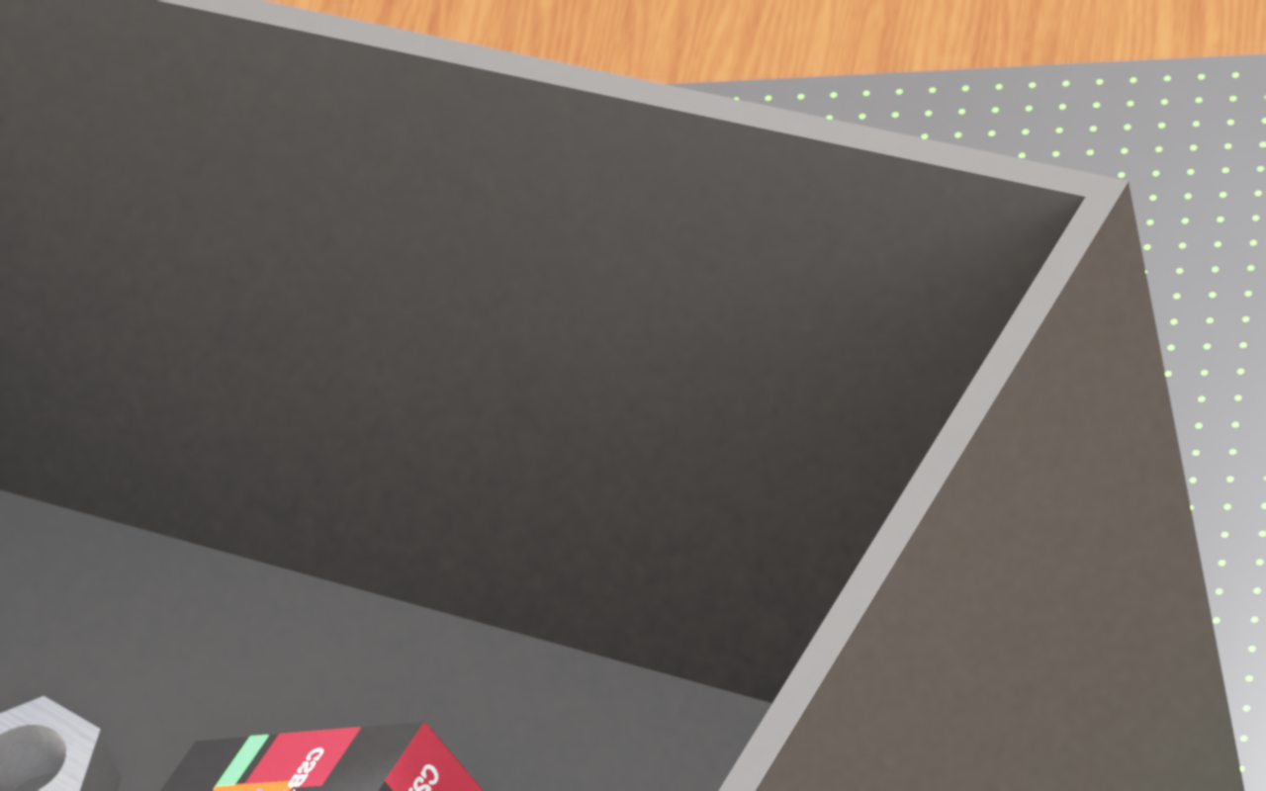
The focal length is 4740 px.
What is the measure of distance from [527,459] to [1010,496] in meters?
0.227

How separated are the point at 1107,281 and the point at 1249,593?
22.4 cm

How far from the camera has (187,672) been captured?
128.2 centimetres

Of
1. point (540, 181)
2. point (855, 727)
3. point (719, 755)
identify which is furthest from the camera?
point (719, 755)

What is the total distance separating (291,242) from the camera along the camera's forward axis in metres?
1.183

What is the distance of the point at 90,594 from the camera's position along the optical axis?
1.311m

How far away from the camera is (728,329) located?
1.120 metres

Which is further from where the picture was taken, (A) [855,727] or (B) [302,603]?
(B) [302,603]

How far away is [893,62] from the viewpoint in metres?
2.387

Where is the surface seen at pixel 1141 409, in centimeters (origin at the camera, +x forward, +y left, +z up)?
(105.5, -11.3, -0.3)

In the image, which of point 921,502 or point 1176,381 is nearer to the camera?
point 921,502

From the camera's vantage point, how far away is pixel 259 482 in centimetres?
127.5

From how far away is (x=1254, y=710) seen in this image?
1.198 m

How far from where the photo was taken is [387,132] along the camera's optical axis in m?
1.129

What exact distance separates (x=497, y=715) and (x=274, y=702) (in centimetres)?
6.3

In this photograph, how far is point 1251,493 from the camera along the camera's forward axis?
4.098ft

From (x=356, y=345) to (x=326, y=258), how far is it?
31 mm

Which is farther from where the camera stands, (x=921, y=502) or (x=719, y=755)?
(x=719, y=755)

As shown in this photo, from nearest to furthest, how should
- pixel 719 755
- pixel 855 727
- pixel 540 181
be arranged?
pixel 855 727
pixel 540 181
pixel 719 755

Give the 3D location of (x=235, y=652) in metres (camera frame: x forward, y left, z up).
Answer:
(1.283, 0.108, -0.070)

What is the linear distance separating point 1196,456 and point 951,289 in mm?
215

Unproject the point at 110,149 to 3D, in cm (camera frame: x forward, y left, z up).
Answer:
(119.3, 13.2, 6.2)

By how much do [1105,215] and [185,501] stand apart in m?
0.370
